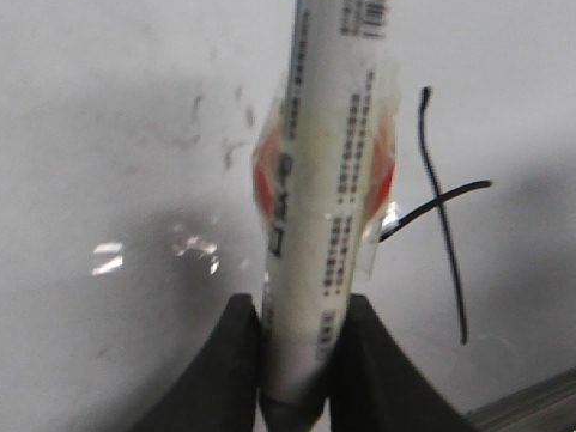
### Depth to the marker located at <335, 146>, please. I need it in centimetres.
It's about 9.4 centimetres away.

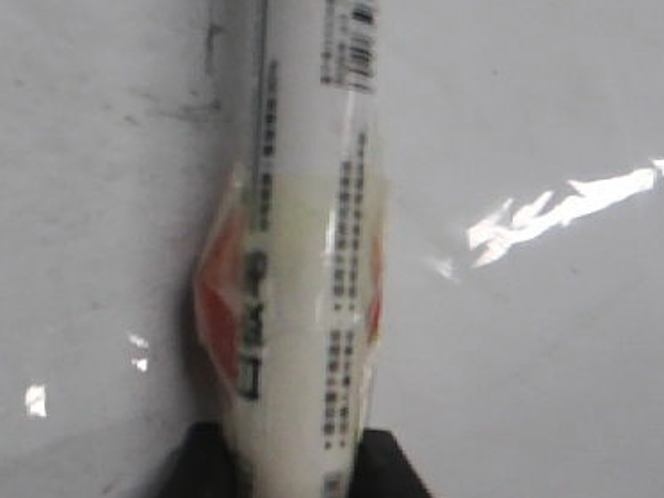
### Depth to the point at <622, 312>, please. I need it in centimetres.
It's about 16.7 centimetres away.

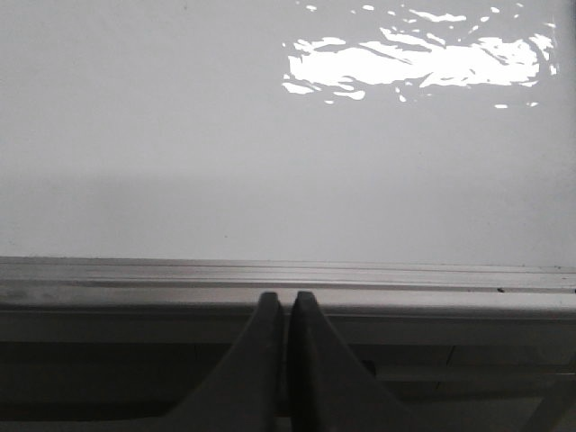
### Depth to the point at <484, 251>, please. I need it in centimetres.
It's about 18.8 centimetres away.

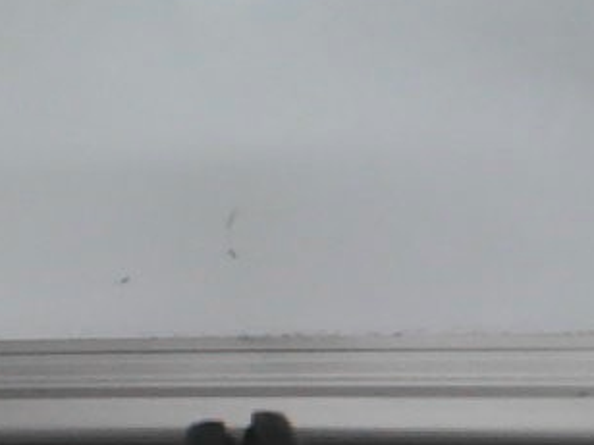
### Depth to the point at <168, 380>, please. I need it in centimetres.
It's about 17.9 centimetres away.

